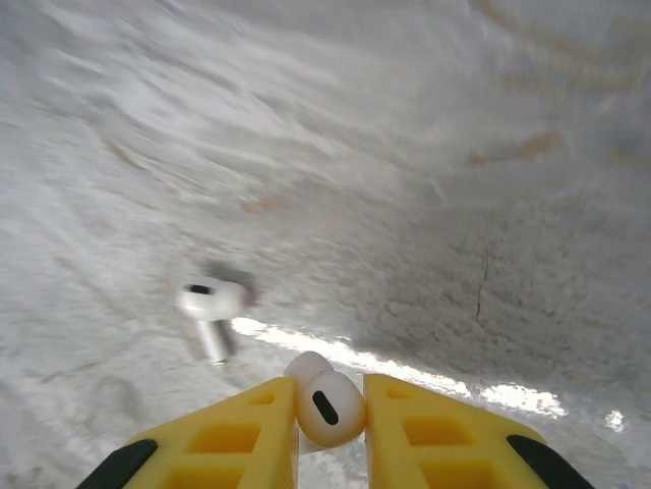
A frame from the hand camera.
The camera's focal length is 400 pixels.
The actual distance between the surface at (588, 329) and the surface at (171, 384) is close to 6 inches.
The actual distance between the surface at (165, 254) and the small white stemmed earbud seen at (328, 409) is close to 4 inches.
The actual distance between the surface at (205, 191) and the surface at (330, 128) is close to 2 inches.
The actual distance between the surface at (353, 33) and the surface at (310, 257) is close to 3 inches.
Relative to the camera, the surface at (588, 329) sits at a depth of 4 inches.
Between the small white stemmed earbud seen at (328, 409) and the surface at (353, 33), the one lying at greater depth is the surface at (353, 33).
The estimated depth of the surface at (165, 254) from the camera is 6 inches.
